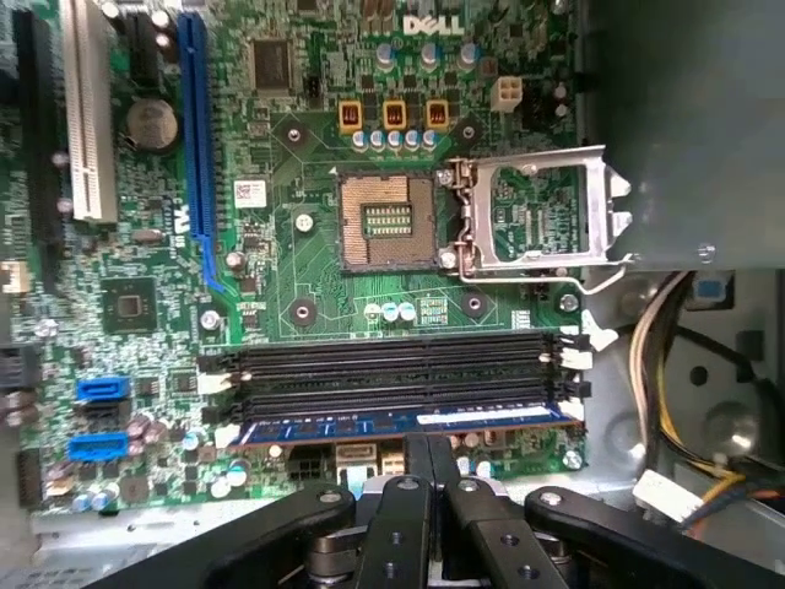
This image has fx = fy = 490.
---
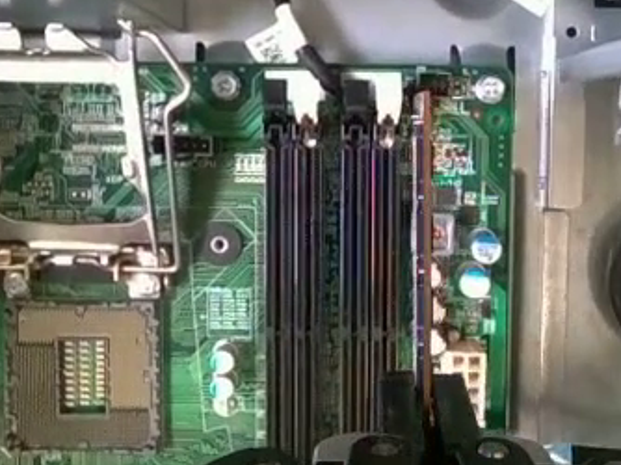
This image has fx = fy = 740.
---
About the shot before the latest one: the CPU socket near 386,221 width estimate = 4 centimetres
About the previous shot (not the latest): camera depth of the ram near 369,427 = 19 centimetres
